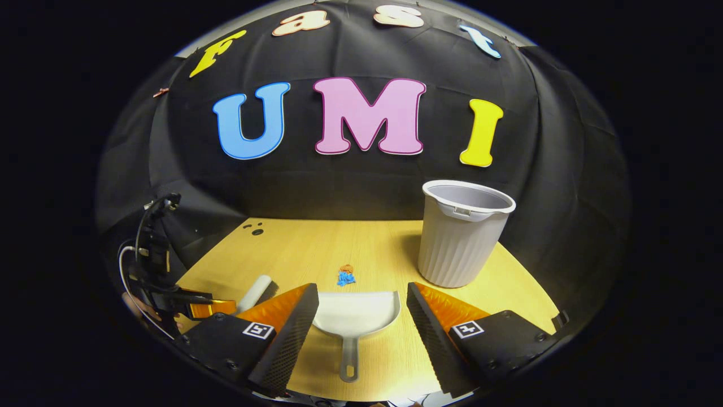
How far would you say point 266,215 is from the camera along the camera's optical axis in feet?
2.340

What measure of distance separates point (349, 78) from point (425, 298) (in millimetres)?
636

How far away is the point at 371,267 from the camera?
0.479 m

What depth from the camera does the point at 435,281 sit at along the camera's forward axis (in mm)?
386

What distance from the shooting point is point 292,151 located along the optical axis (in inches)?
22.01

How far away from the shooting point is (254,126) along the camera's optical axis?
0.483m

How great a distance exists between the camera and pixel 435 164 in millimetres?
604

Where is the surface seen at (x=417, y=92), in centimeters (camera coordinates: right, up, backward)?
(18.1, 43.0, -46.2)

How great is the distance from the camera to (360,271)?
462 millimetres

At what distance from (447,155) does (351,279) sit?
1.851 ft

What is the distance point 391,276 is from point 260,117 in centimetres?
69.6

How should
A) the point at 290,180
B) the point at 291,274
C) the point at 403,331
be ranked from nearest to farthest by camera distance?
the point at 403,331 < the point at 291,274 < the point at 290,180

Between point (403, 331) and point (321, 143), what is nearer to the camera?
point (403, 331)

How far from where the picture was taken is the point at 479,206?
1.368 ft

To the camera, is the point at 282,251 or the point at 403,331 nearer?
the point at 403,331

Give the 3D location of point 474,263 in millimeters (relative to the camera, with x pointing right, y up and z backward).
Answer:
(245, -138, -324)

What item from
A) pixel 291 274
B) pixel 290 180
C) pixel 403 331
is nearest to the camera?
pixel 403 331

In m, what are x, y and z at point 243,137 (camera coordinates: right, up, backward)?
(-0.423, 0.286, -0.496)

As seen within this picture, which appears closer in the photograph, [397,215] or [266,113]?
[266,113]

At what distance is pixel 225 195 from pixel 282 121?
44.7 cm

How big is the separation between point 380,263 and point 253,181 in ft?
1.880

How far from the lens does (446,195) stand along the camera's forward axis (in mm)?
452

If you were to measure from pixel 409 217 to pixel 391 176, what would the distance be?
0.743ft
